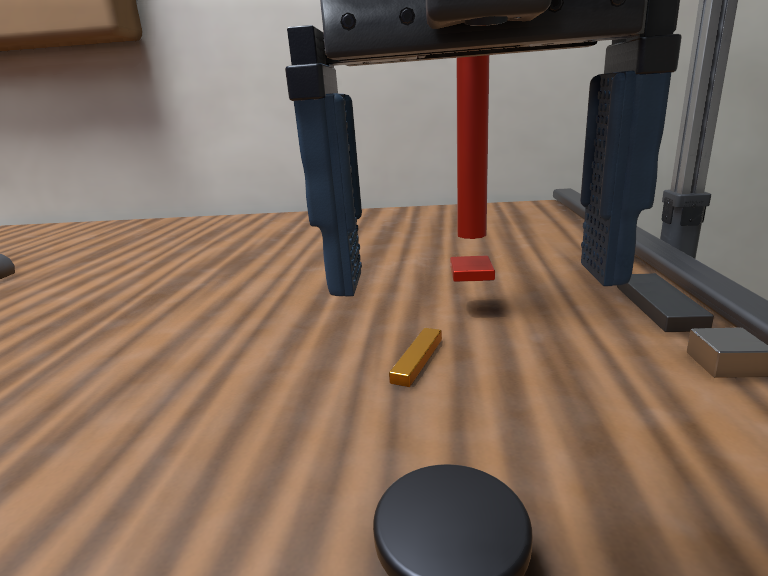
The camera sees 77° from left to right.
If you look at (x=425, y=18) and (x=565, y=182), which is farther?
(x=565, y=182)

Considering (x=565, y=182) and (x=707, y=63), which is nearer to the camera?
(x=707, y=63)

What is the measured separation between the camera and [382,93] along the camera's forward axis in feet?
4.061

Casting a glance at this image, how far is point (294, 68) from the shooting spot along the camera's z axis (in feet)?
0.522

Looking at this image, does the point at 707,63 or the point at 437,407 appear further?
the point at 707,63

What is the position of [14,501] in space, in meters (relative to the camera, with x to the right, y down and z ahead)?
(-0.273, 0.158, 0.356)

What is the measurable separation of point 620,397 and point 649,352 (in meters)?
0.100

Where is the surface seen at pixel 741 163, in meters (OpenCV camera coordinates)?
(0.923, -0.321, 1.243)

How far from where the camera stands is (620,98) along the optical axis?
158mm

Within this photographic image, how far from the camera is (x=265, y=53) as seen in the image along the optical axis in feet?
4.008

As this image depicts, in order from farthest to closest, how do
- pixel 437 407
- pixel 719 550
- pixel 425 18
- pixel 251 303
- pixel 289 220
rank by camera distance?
pixel 289 220
pixel 251 303
pixel 437 407
pixel 719 550
pixel 425 18

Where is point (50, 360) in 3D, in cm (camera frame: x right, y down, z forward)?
(-39.1, 8.5, 56.5)

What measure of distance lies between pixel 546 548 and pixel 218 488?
23.0cm

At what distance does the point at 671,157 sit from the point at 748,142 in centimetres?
18.5

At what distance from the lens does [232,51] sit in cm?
122.5

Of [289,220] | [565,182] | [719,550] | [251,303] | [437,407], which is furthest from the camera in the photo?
[565,182]

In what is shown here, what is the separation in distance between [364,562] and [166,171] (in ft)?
4.295

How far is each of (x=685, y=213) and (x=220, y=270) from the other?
80.3 cm

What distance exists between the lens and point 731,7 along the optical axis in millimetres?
709

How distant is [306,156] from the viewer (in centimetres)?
17.1

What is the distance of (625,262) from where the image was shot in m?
0.178

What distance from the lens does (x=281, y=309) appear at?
26.26 inches

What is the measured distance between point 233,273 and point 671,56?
76.5cm
